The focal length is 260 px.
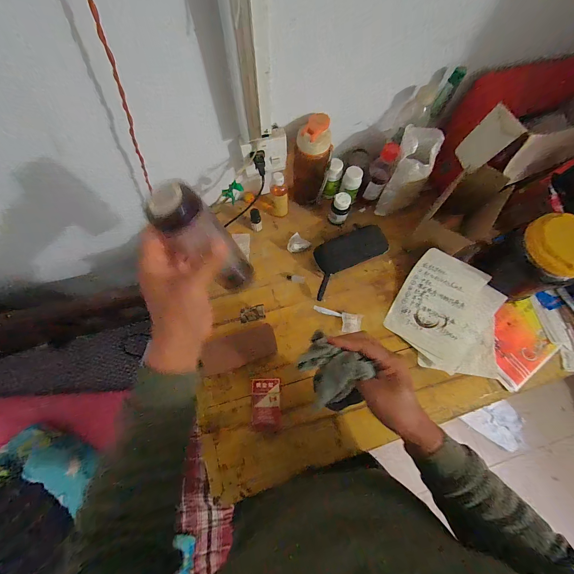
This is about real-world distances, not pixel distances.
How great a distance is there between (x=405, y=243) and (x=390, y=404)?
1.218ft

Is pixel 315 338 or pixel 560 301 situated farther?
pixel 560 301

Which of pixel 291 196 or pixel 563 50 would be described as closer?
pixel 563 50

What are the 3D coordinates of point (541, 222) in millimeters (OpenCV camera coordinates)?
(425, -106, 439)

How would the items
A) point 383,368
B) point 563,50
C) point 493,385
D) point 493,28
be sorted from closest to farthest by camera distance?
1. point 383,368
2. point 563,50
3. point 493,28
4. point 493,385

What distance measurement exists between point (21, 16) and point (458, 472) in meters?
0.778

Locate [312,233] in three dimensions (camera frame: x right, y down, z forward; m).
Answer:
(0.061, -0.128, 0.631)

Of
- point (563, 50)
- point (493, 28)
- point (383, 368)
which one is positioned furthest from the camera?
point (493, 28)

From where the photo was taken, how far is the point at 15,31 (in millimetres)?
339

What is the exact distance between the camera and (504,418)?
4.282 feet

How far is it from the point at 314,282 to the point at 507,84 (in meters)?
0.480

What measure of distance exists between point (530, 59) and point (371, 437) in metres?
0.673

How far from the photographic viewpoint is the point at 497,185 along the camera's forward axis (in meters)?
0.517

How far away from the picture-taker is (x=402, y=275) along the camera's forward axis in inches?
22.61

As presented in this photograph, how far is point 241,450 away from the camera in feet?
1.560

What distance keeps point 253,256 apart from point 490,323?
1.690 ft

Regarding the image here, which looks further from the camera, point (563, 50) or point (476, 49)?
point (476, 49)

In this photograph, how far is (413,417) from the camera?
1.030ft

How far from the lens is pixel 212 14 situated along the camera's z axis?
0.304 m

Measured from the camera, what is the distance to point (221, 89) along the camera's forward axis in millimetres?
386

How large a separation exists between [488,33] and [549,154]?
23.0 cm

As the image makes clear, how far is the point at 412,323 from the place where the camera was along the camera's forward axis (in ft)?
1.762

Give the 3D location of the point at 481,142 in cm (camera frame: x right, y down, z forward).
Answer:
(37.1, -27.5, 50.3)
